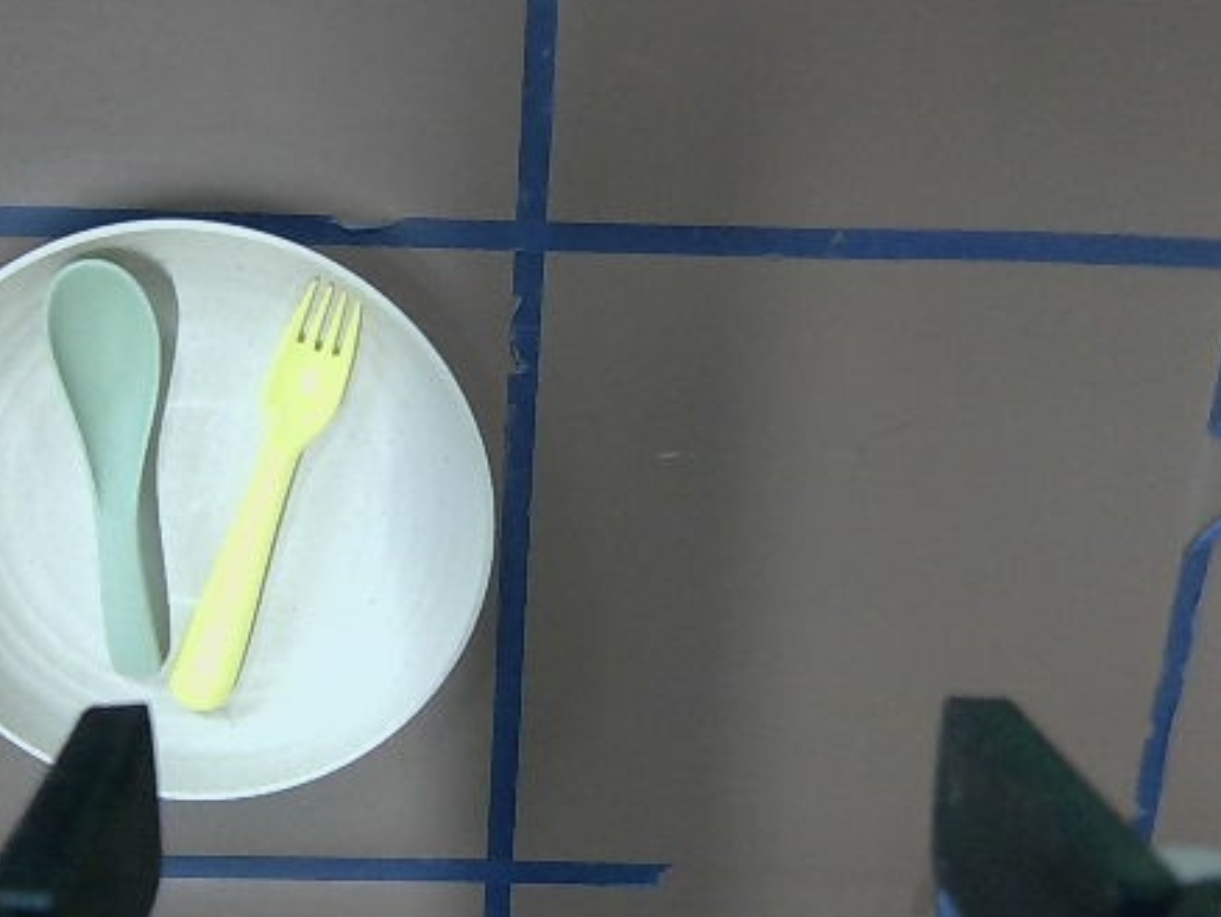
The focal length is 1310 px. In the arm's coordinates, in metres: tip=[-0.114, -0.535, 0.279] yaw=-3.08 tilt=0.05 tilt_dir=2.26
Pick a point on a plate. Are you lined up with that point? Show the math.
Plate: at (369, 592)
Going straight down, the gripper lands at: (477, 331)
Offset right in the image ≈ -0.040 m
Offset up in the image ≈ -0.093 m
Image right, in the arm's axes = (cos(yaw), sin(yaw)) = (cos(-3.08), sin(-3.08)) = (-0.998, -0.062)
Image up, in the arm's axes = (-sin(yaw), cos(yaw)) = (0.062, -0.998)
Move = offset right × image right + offset up × image up = -0.040 × (-0.998, -0.062) + (-0.093) × (0.062, -0.998) = (0.034, 0.095) m
New position = tip + move = (-0.114, -0.535) + (0.034, 0.095) = (-0.080, -0.440) m
Distance to move = √(0.034² + 0.095²) = 0.101 m
Lined up (within 0.02 m)? 0.101 ≥ 0.02, so no
